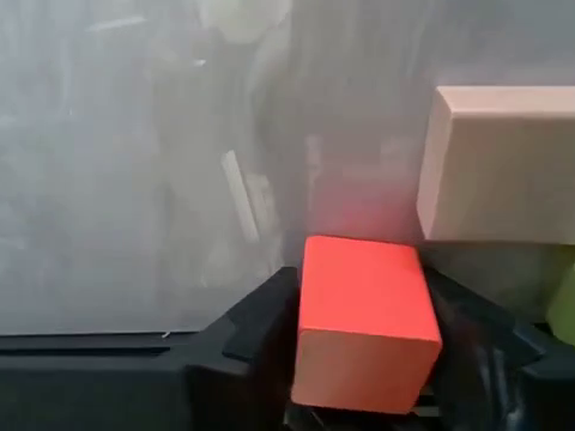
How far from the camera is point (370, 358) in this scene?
80 millimetres

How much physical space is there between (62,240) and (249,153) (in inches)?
2.58

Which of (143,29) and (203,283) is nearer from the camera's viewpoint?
(143,29)

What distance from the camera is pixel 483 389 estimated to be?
0.209 ft

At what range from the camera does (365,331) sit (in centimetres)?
7.6

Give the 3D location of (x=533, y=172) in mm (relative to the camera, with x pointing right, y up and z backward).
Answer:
(48, 8, -72)

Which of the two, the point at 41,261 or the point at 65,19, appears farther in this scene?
the point at 41,261

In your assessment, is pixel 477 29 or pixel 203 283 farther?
pixel 203 283

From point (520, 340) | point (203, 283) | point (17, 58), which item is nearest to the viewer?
point (520, 340)

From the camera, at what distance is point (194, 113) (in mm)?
89

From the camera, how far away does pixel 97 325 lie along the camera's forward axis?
0.457 ft

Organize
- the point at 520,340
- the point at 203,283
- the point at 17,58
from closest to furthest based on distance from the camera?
the point at 520,340 < the point at 17,58 < the point at 203,283

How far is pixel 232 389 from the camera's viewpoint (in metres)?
0.052

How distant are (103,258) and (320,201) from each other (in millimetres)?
69

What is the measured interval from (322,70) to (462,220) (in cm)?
4.3

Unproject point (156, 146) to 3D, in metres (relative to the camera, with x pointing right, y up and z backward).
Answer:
(-0.031, 0.017, -0.095)

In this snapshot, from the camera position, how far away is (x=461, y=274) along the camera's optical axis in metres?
0.102

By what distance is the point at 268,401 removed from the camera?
0.234 feet

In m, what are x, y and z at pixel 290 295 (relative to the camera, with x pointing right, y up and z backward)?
(0.001, -0.018, -0.087)

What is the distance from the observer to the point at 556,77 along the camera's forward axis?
0.074m

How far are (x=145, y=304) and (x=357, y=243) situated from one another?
0.075 meters

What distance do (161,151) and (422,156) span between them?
62 millimetres

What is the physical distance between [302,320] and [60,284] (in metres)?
0.092
